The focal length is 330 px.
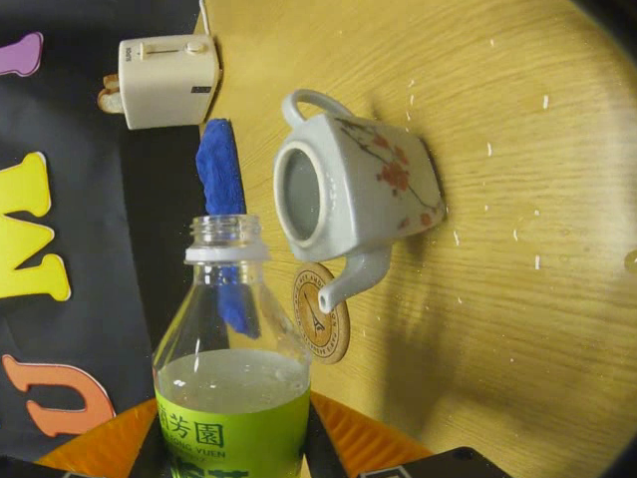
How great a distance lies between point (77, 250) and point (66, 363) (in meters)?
0.29

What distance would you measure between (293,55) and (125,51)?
271mm

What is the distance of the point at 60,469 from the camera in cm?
4.0

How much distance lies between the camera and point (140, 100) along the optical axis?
352 mm

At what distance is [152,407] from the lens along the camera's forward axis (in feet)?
0.33

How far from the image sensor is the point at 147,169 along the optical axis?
511mm

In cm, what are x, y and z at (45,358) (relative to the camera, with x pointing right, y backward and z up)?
(-55.0, -42.4, -28.2)

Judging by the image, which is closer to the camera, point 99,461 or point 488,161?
point 99,461

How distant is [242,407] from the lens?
82 millimetres

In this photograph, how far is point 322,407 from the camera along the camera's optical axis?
0.377 ft

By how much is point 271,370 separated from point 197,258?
0.05 metres

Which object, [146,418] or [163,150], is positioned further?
[163,150]

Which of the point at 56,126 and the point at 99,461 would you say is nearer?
the point at 99,461

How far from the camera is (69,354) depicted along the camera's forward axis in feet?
1.48

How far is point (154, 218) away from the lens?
0.52 meters

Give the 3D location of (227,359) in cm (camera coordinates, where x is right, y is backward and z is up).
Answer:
(-2.7, -8.9, -4.3)

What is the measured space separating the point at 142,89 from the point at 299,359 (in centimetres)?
41.9

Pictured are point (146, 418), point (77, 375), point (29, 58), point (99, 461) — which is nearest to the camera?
point (99, 461)

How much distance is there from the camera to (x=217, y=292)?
3.81 inches

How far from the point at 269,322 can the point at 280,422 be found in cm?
3.9

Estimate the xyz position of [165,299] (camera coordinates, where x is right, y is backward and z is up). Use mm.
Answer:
(-291, -545, -133)

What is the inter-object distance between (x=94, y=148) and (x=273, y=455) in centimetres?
60.7

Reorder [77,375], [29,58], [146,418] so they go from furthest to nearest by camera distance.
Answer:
[77,375] → [29,58] → [146,418]
